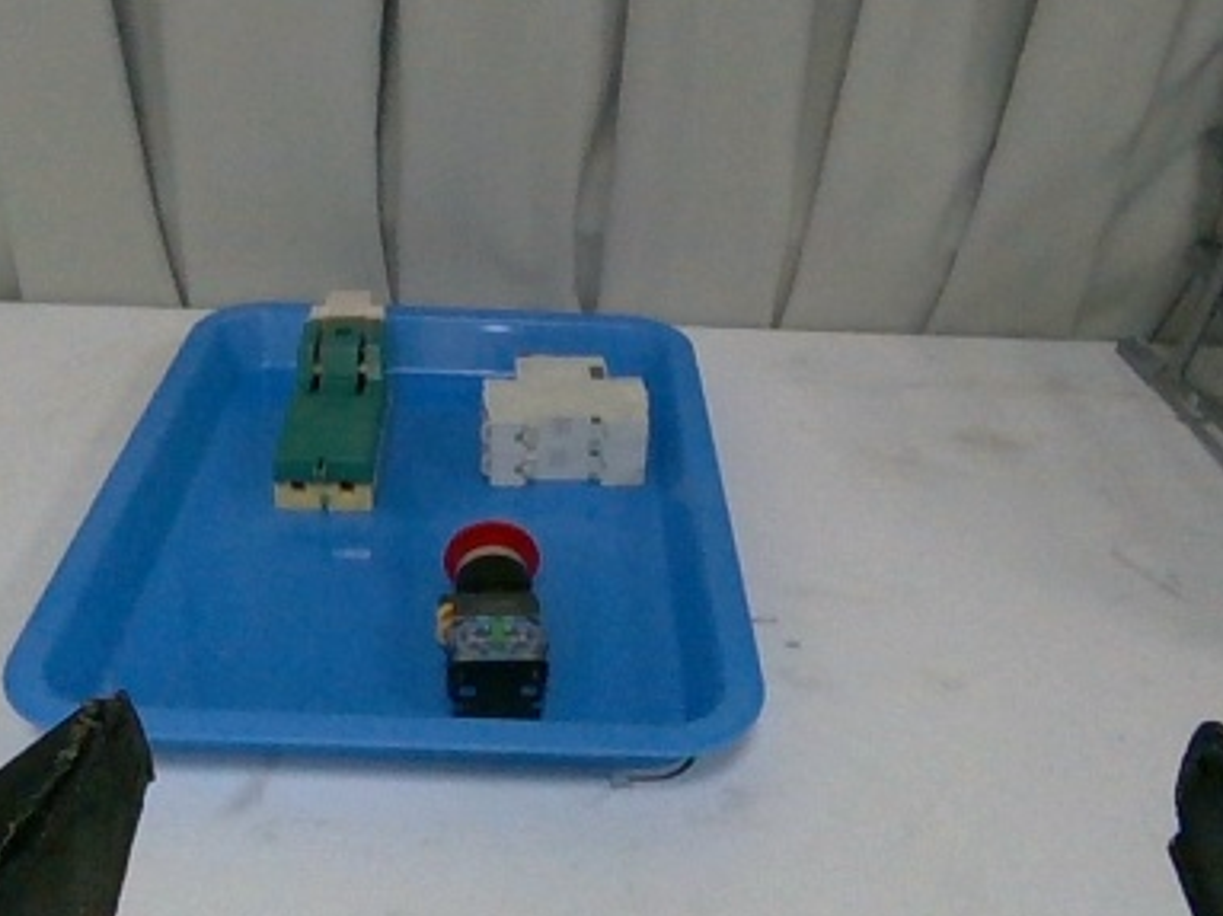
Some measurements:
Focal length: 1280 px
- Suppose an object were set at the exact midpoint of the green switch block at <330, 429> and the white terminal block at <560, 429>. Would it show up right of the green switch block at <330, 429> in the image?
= yes
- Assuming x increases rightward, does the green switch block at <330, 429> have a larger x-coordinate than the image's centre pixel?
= no
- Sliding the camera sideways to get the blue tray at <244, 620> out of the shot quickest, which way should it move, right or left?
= right
